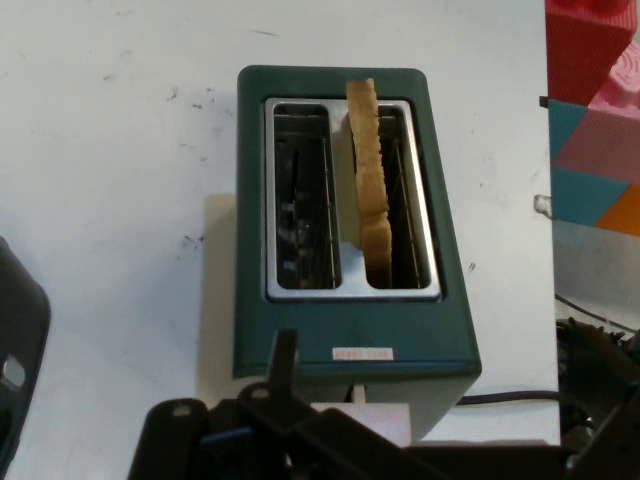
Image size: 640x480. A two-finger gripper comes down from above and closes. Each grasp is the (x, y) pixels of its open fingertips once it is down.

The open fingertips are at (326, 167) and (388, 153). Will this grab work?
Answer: Yes

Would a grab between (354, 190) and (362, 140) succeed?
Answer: No

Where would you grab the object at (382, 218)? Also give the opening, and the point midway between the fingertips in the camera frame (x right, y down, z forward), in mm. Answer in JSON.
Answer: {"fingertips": [[327, 167], [389, 162]], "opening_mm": 35, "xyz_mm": [21, -41, 332]}

